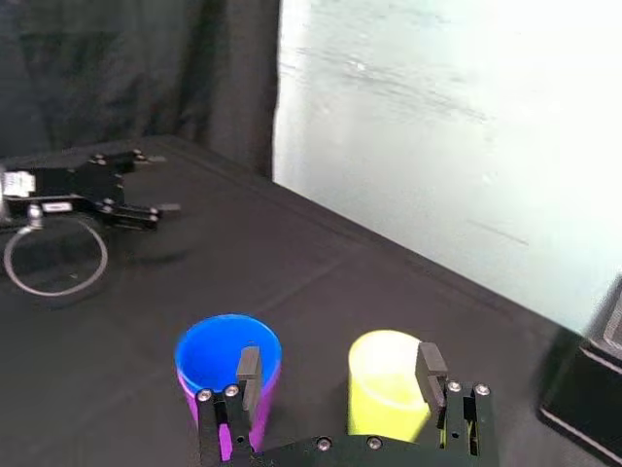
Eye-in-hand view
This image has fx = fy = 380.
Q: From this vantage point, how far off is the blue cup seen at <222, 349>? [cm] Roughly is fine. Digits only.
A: 27
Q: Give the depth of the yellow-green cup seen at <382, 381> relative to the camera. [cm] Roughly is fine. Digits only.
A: 29
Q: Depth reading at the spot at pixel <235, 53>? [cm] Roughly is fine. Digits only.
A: 83
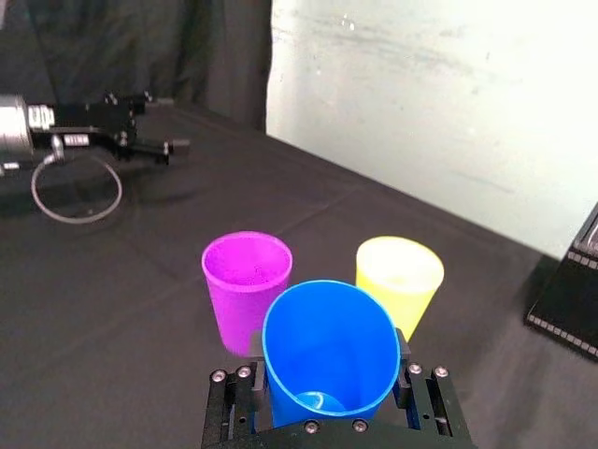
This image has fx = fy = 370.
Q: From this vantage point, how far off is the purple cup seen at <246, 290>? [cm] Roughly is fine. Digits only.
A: 24
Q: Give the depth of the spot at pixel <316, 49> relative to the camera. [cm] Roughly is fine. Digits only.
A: 88
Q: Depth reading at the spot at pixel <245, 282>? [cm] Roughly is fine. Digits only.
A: 30
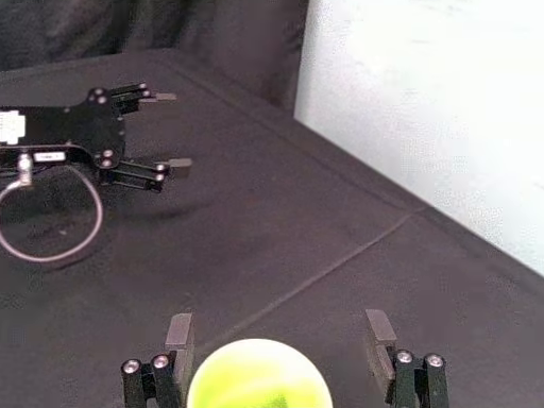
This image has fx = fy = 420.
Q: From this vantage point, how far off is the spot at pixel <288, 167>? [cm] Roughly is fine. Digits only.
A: 52
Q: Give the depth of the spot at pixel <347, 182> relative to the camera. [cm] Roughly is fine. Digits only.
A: 51
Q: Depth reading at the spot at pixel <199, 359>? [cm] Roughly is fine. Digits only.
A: 31
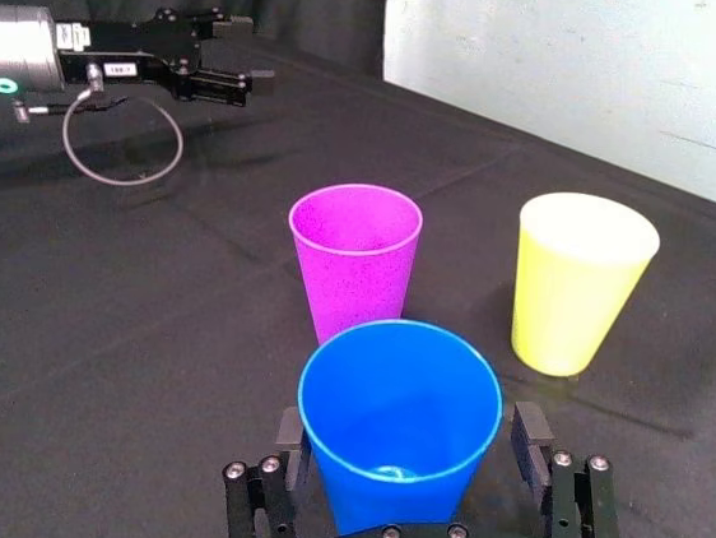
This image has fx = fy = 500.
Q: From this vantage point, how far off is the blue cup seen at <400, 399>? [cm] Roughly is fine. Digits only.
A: 20
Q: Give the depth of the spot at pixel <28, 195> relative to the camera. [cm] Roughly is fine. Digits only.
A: 42
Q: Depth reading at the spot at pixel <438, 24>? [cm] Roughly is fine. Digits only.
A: 89
